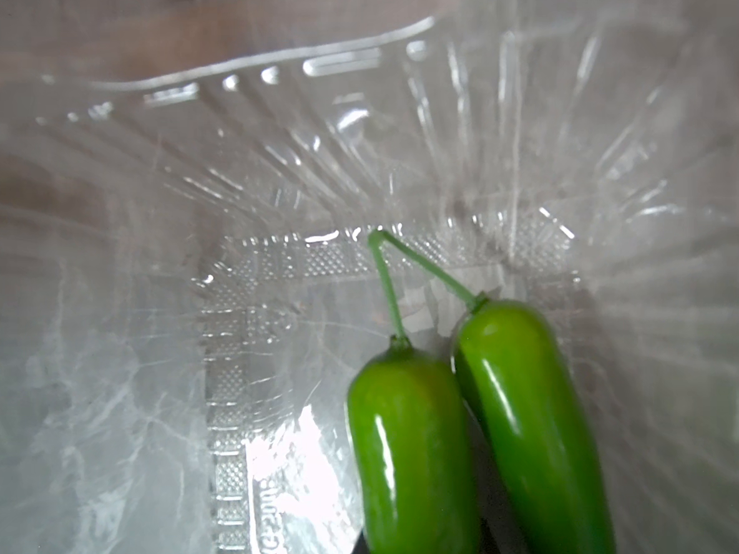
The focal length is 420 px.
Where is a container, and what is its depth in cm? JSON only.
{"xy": [696, 141], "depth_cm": 9.3}
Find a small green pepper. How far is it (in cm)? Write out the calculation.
Pixel: (513, 377)
Edges: (496, 460), (587, 423)
Size in the image = √((587 - 496)² + (460 - 423)²) = 98 px
True size ≈ 1.9 cm
Distance from the camera = focal length × true size / size in the image = 420 × 1.9 / 98 = 8.1 cm
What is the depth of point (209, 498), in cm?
11.3
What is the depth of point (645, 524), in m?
0.094
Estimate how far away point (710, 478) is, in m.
0.092
